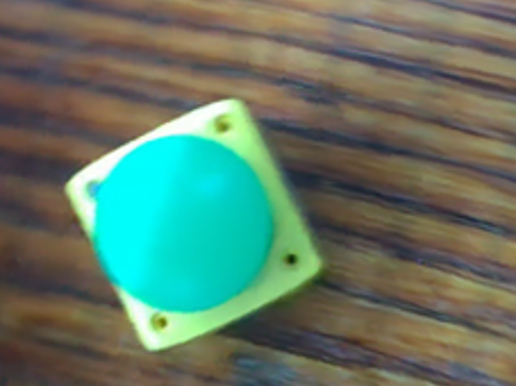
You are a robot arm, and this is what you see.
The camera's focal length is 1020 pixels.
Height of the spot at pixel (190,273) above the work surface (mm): 92
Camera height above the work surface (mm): 429
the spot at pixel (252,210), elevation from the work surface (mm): 92
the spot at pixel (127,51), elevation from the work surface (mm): 0
